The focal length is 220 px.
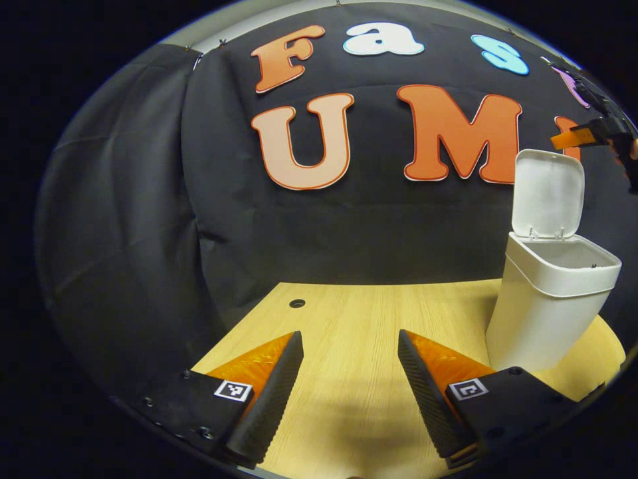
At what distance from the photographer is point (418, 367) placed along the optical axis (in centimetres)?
8.5

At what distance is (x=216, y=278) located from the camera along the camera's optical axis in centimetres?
64.1

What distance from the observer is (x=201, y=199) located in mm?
566

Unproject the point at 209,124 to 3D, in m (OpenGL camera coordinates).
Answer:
(-0.356, 0.399, -0.502)

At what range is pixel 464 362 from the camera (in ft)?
0.249

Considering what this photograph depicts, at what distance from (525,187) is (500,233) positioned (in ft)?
0.898

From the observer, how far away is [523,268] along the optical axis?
0.672 feet

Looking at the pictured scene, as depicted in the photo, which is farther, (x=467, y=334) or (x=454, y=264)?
(x=454, y=264)

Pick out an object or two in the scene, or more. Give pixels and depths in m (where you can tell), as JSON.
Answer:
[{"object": "white desktop bin", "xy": [551, 299]}, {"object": "wooden table", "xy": [355, 313], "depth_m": 0.577}]

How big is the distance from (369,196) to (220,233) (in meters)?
0.465

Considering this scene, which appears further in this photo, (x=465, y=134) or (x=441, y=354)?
(x=465, y=134)

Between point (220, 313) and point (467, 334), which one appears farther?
point (220, 313)

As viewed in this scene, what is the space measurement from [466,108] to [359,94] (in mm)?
277

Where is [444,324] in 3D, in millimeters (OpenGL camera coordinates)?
(323, -257, -448)

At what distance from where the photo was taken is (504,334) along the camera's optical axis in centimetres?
23.5

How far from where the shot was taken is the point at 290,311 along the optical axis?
2.047 ft

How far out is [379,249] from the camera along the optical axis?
60.2cm

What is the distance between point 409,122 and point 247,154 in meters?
0.466
